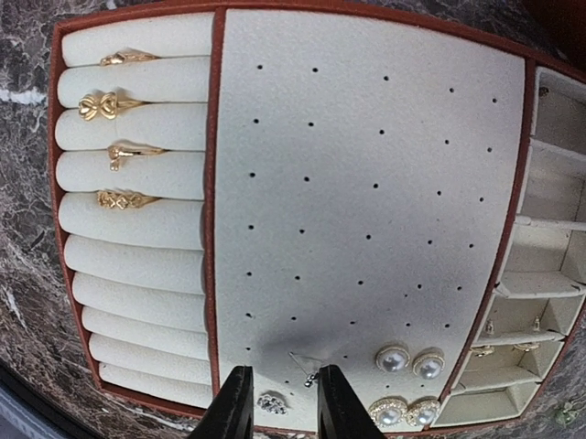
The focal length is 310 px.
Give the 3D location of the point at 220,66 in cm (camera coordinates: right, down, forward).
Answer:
(-1.7, -4.1, 7.5)

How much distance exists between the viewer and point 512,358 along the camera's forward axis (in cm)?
11.6

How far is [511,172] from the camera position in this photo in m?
0.075

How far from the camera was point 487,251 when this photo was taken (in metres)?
0.083

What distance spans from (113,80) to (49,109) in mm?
28

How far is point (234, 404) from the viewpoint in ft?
0.229

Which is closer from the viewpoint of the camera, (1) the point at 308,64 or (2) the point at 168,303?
(1) the point at 308,64

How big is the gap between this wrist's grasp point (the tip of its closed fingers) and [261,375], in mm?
13

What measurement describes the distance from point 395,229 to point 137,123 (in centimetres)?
8.0

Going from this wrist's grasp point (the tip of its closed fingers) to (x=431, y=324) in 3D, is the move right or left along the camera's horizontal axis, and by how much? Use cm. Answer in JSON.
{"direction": "right", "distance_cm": 4.8}

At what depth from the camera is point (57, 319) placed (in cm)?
13.6

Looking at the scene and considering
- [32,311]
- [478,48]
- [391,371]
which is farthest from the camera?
[32,311]

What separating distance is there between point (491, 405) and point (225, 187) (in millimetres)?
160

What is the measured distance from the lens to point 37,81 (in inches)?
3.93

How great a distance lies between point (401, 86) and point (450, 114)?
1.6 cm

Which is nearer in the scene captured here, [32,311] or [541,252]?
[541,252]

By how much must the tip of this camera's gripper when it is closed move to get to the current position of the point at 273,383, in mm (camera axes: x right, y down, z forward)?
(-4, 7, 9)

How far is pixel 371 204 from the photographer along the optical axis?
3.23 inches

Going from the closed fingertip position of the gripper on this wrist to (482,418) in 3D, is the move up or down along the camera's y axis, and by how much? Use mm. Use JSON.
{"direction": "down", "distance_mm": 43}

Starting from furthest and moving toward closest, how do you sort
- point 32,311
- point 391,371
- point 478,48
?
point 32,311 → point 391,371 → point 478,48

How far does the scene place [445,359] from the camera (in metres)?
0.095

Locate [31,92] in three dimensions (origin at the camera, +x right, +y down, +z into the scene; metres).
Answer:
(-0.114, -0.057, 0.102)

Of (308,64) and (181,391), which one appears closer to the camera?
(308,64)

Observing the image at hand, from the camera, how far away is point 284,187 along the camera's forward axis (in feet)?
0.272

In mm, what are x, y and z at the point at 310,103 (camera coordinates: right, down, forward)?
(7, -30, 76)

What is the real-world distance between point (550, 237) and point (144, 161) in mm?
156

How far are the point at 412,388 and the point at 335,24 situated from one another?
12.3cm
